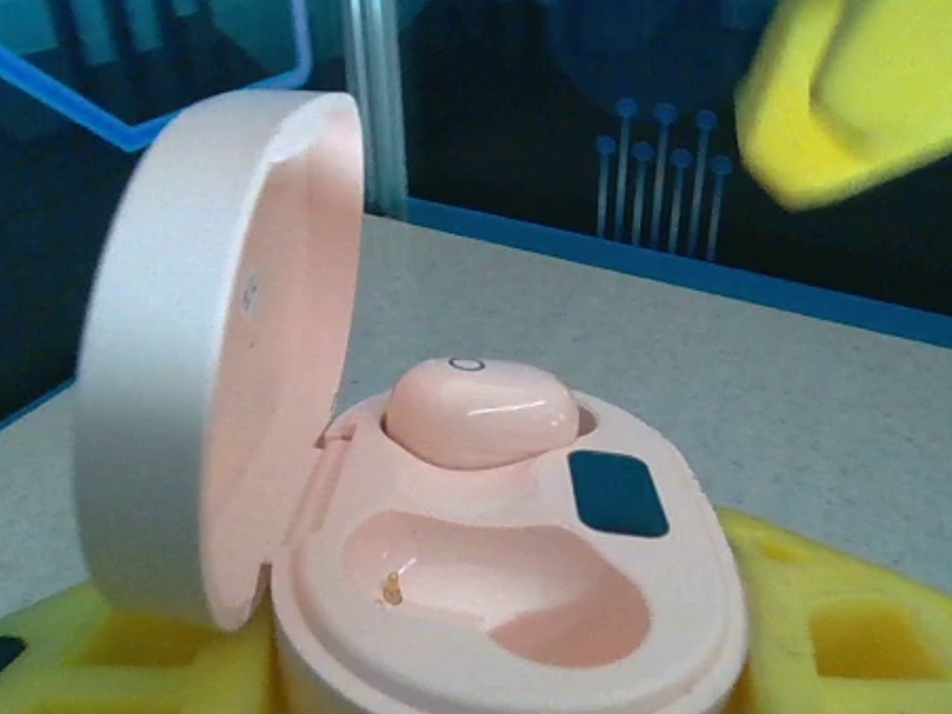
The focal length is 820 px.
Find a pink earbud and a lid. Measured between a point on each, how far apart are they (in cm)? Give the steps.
Pink earbud: at (466, 413), depth ≈ 8.2 cm
Lid: at (213, 344), depth ≈ 4.6 cm
Difference across the image ≈ 1.7 cm
Depth difference = 8.2 - 4.6 = 3.6 cm
Distance = sqrt(difference across the image^2 + depth difference^2) = sqrt(1.7^2 + 3.6^2) = 4.0 cm
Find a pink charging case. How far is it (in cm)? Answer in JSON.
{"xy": [493, 613], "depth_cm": 6.6}
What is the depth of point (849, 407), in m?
0.56
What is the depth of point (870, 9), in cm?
13.2
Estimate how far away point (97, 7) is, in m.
0.58
